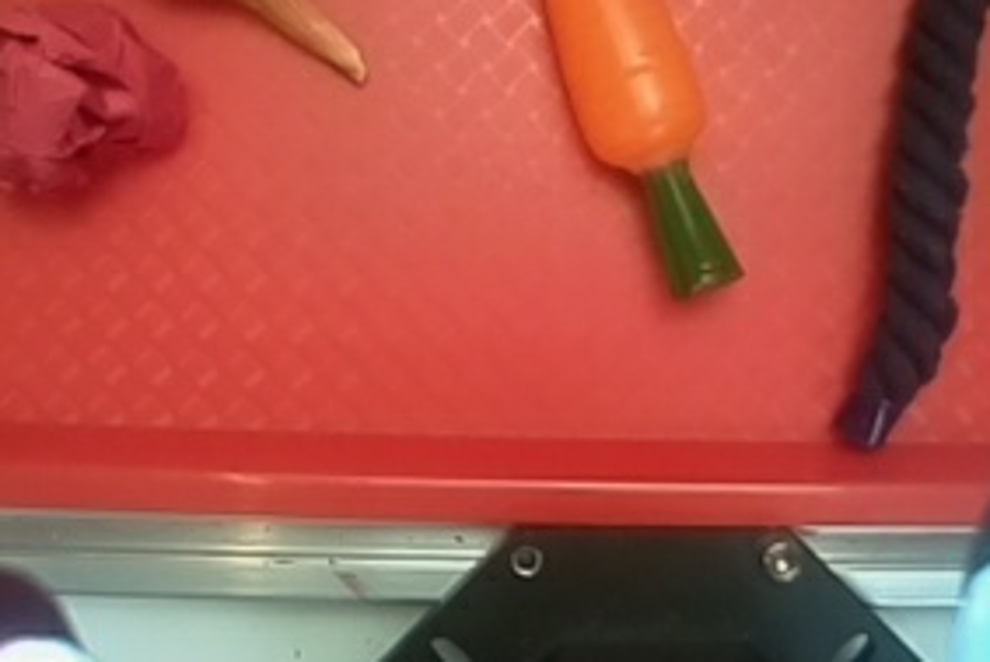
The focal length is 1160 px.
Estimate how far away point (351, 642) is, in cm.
28.3
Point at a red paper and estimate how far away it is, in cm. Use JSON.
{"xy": [64, 99], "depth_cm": 24.9}
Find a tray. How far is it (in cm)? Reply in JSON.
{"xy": [540, 373], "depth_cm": 28.6}
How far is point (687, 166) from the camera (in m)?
0.276
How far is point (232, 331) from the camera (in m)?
0.284
